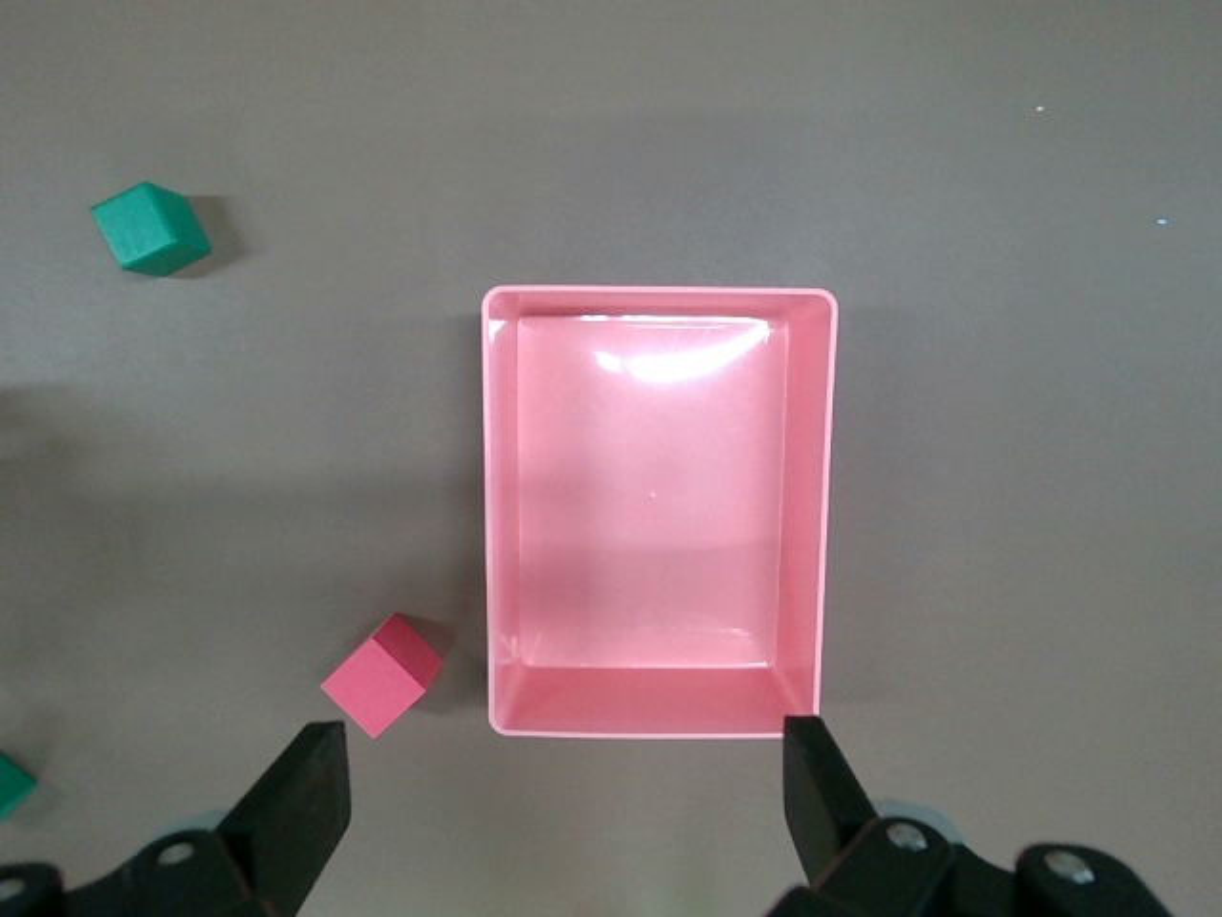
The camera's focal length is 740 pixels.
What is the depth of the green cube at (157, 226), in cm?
54.0
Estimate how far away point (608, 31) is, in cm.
56.1
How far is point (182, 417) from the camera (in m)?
0.605
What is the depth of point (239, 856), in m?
0.111
